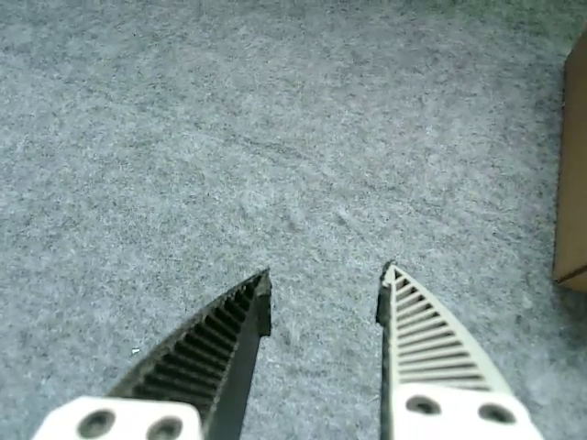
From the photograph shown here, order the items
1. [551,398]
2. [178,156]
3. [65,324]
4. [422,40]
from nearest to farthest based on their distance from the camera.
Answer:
1. [551,398]
2. [65,324]
3. [178,156]
4. [422,40]

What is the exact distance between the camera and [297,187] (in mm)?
220

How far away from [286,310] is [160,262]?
0.221ft

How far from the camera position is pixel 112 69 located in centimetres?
26.4

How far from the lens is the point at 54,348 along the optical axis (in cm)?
18.9

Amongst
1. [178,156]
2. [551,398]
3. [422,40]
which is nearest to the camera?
[551,398]

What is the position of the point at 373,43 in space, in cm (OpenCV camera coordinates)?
(5.1, -11.1, 26.3)

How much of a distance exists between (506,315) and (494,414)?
12.7cm

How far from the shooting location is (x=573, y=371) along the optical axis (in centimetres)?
17.4

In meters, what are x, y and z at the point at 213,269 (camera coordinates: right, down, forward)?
(-0.039, 0.024, 0.202)

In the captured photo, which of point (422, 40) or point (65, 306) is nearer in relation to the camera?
point (65, 306)

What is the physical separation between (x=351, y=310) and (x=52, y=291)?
143mm

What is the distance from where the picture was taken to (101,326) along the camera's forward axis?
192 millimetres

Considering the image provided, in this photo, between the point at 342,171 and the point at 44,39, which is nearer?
the point at 342,171

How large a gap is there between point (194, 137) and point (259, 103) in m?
0.043

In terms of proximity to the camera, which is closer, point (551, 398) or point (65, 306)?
point (551, 398)

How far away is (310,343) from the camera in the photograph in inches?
7.24

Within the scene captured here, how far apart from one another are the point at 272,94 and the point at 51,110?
0.441 feet

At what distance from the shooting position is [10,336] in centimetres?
19.2

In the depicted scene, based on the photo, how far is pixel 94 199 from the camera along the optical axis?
223mm

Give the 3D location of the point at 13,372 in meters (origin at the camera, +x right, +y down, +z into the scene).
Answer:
(-0.125, 0.069, 0.185)

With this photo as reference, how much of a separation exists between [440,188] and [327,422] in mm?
125

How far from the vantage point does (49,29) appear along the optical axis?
11.19 inches
